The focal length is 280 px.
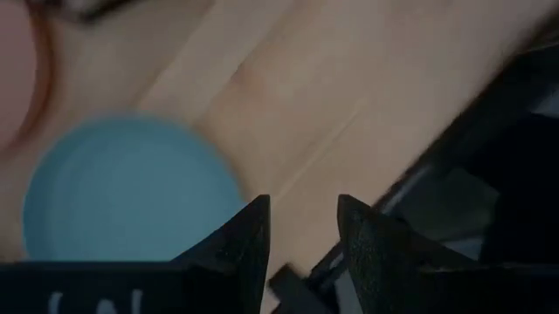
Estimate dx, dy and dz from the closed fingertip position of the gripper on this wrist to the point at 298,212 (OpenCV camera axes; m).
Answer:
(0.004, 0.026, 0.129)

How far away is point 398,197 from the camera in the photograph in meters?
0.234

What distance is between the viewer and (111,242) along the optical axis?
241 millimetres

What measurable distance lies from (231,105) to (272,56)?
0.052m

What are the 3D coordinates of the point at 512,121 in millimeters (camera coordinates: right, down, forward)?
(183, -30, 222)

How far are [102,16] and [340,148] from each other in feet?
0.718

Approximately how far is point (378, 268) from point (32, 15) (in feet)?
0.997

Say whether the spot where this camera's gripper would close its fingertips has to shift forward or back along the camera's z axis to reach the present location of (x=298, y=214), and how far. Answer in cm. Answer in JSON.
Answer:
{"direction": "forward", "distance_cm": 12.9}

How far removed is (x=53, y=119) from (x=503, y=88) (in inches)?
14.54

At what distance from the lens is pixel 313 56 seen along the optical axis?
22.7 cm

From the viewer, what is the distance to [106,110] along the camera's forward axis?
0.234 m

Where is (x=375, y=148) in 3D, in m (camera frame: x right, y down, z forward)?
(0.077, -0.009, 0.233)

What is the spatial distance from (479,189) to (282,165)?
0.162 m

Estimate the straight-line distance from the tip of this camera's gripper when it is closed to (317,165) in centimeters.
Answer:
12.8

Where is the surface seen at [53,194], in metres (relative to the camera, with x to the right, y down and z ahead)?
(-0.192, 0.029, 0.235)

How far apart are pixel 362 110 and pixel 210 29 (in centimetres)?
13.9

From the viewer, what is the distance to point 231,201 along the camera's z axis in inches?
9.14

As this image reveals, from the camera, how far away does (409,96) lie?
0.228m

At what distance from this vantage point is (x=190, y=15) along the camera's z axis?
0.735 ft

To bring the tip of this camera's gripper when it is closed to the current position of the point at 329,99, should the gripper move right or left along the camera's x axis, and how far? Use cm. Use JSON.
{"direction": "right", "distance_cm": 2.9}

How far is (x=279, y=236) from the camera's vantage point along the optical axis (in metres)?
0.241

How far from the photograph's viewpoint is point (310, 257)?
0.242 metres
